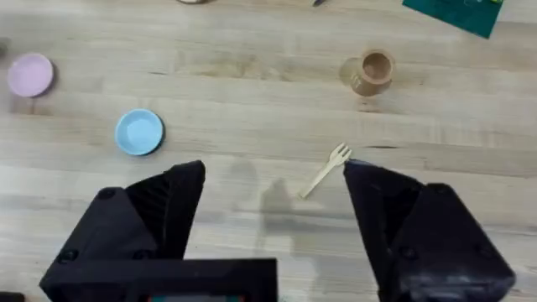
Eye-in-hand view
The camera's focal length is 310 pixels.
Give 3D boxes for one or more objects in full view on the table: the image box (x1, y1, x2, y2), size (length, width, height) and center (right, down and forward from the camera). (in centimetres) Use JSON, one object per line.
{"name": "brown cup", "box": [351, 49, 394, 96], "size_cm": [6.6, 5.3, 5.8], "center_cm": [16.7, -12.2, 49.6]}

